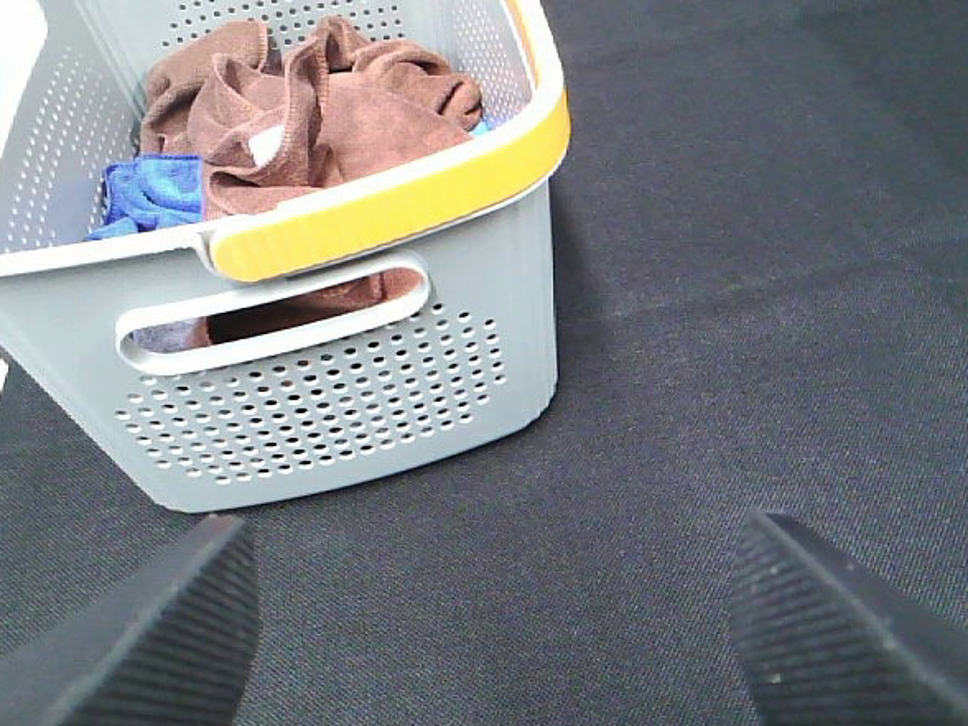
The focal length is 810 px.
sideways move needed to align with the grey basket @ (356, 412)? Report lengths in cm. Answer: left: 6.0 cm
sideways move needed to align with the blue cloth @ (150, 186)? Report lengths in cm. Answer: left: 19.6 cm
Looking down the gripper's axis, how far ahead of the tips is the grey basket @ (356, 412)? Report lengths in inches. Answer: 9.6 in
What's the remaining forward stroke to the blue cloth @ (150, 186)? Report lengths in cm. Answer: 38.8 cm
